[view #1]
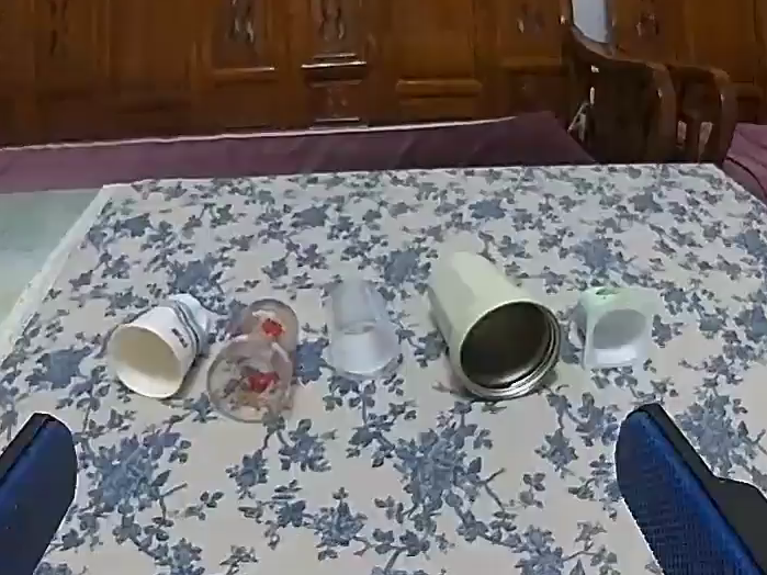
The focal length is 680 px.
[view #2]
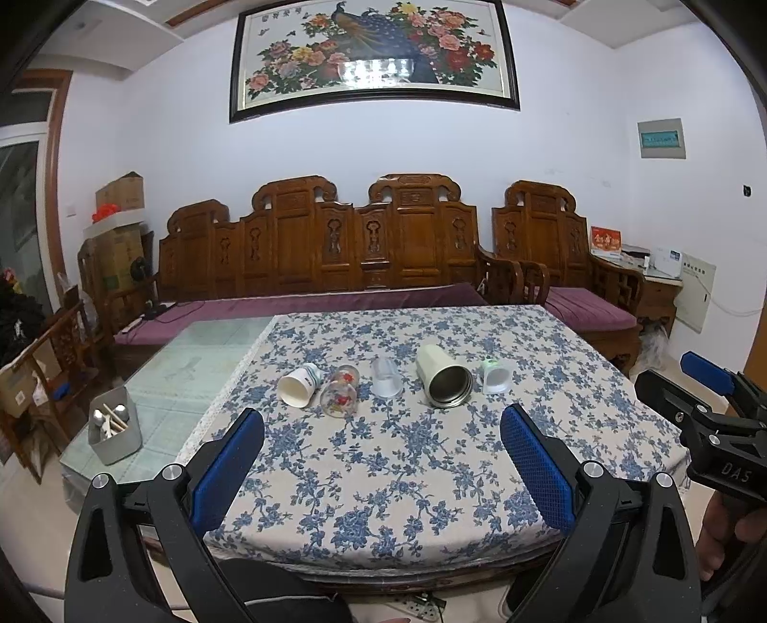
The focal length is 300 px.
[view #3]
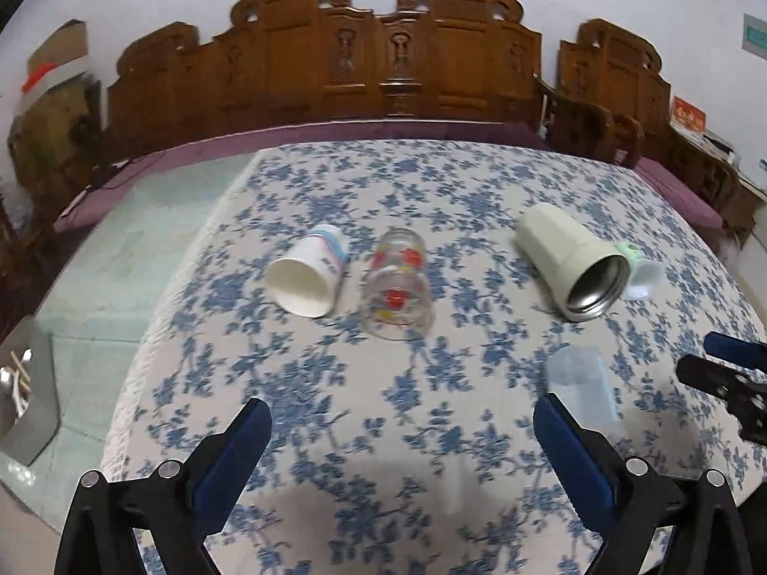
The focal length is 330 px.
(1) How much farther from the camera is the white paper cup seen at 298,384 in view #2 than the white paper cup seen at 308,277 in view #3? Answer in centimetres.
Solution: 24.8 cm
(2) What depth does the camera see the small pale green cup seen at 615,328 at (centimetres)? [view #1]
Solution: About 54.8 cm
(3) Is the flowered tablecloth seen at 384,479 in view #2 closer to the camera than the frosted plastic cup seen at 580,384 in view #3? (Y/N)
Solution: N
